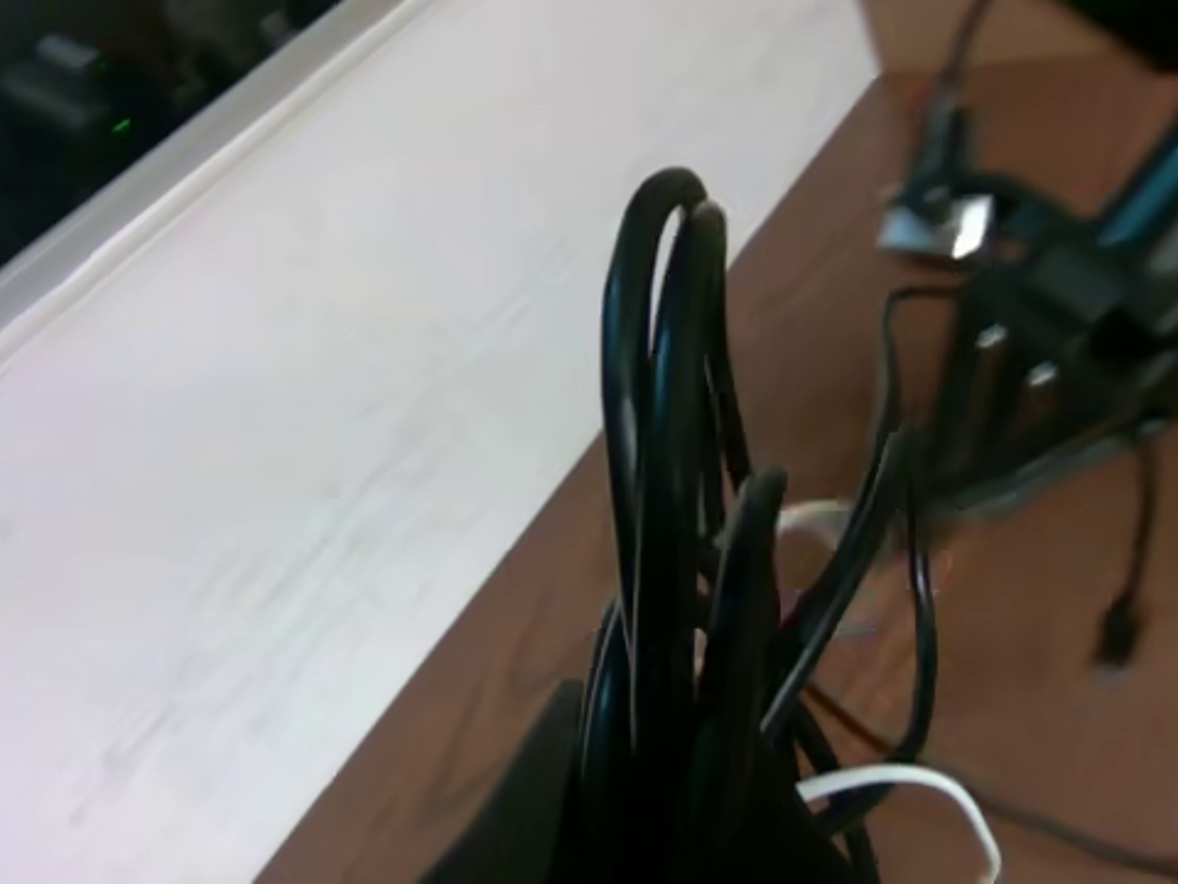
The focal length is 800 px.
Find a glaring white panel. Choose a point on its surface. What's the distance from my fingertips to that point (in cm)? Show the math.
Where the fingertips would meet: pixel (638, 725), depth ≈ 9.5 cm
Glaring white panel: pixel (298, 494), depth ≈ 54.2 cm
Ahead = object depth − fingertip depth = 54.2 − 9.5 = 44.7 cm
Right of the fingertips ≈ -23.6 cm
Down from the fingertips ≈ 0.2 cm
Total distance = √(ahead² + right² + down²) = √(44.7² + (-23.6)² + 0.2²) = 50.5 cm
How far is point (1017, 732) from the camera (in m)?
0.41
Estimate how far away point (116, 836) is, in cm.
49.7
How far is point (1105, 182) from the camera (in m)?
0.66
